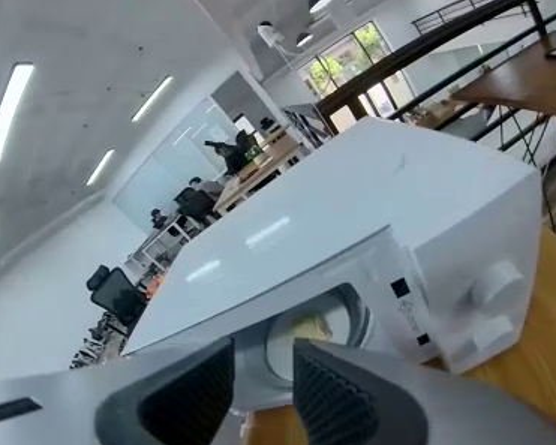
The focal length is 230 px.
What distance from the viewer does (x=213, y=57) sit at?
4.364m

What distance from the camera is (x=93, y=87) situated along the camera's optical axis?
9.984 ft

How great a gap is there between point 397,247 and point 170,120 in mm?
5908

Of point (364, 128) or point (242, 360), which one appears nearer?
point (364, 128)

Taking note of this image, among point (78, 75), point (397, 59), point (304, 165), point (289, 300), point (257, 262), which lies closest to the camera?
point (289, 300)

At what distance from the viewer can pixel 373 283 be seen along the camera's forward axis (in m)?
0.176

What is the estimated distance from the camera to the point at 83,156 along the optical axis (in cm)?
441.4

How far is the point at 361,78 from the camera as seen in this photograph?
34.99 inches

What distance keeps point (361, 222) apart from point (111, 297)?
9.862 ft

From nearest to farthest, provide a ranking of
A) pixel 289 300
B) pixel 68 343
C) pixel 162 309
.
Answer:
1. pixel 289 300
2. pixel 162 309
3. pixel 68 343

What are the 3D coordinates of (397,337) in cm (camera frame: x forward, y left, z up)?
(22.0, -13.6, -12.7)

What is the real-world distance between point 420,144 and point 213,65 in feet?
18.591

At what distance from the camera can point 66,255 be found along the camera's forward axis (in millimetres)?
3903

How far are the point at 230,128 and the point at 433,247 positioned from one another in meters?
5.698

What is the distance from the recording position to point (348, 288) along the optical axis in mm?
366

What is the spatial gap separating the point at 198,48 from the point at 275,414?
600.4cm

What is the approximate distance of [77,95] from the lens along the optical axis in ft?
9.226

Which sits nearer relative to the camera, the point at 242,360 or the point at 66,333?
the point at 242,360

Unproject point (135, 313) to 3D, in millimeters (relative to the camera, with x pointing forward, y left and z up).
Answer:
(2285, 1703, -1094)

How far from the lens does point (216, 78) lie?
179.44 inches

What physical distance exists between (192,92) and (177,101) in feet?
1.358

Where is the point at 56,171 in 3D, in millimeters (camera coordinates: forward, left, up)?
(3843, 5134, 1271)

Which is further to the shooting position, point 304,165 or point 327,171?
point 304,165
